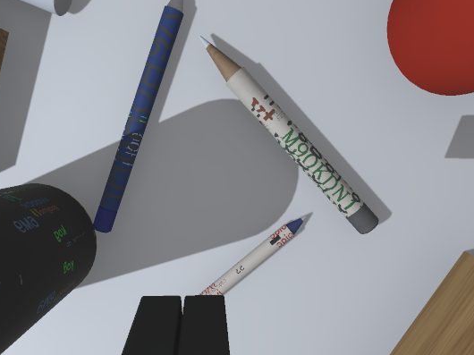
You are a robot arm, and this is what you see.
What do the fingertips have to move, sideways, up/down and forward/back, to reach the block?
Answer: Right by 5 in; down by 3 in; forward by 2 in
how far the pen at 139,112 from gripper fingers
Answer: ~5 in
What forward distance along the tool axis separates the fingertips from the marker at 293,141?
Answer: ~5 in
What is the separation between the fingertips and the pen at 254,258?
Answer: ~5 in
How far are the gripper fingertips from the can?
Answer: ~3 in
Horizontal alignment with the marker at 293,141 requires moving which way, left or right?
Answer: Right
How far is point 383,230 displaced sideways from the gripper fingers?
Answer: Right by 4 in
